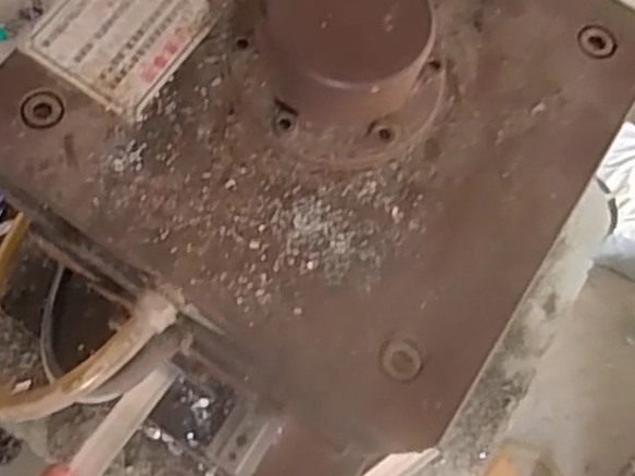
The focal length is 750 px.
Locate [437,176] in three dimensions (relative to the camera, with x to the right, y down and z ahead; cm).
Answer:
(4.7, -2.5, 30.9)

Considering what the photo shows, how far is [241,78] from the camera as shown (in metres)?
0.298

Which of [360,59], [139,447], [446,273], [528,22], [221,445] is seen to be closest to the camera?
[360,59]

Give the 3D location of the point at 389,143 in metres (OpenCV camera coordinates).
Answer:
(0.027, -0.037, 0.294)

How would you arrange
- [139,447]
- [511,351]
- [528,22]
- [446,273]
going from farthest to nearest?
[511,351] > [139,447] > [528,22] > [446,273]

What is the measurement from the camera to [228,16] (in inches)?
12.50

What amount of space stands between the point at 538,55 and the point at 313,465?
28.3 cm

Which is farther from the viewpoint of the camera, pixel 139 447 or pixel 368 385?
pixel 139 447

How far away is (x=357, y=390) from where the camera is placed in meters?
0.280

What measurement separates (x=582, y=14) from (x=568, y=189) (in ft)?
0.292

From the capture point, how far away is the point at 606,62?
340mm

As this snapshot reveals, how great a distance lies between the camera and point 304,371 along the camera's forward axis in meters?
0.280

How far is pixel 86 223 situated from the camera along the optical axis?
0.925 feet

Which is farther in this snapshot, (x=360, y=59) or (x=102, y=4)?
(x=102, y=4)

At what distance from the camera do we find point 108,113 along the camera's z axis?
29.5cm

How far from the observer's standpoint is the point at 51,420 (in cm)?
51.3

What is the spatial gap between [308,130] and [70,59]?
4.04 inches

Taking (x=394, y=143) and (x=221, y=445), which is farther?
(x=221, y=445)

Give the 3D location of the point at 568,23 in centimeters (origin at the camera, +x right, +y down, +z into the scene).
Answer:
(11.0, -9.6, 34.5)

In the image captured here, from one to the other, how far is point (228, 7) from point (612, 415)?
54.70 inches

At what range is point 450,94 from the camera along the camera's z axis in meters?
0.322

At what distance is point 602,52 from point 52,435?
0.410 m

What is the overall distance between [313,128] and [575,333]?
1342 mm
